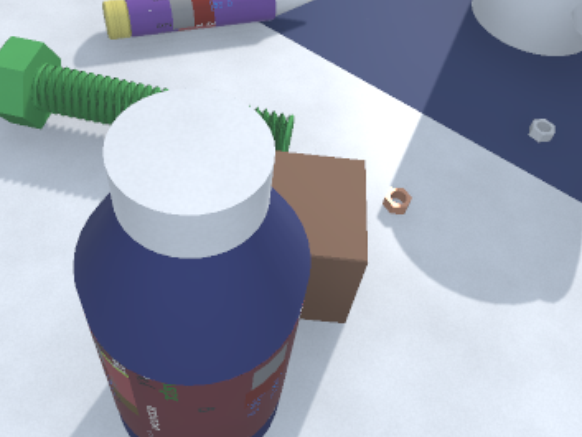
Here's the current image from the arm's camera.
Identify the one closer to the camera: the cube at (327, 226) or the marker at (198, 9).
the cube

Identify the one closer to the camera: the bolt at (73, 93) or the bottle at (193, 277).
the bottle

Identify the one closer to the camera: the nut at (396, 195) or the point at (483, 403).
the point at (483, 403)

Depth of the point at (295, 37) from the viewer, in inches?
12.2 in

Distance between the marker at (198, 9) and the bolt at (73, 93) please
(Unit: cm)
8.3 cm

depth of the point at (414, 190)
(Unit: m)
0.257 m

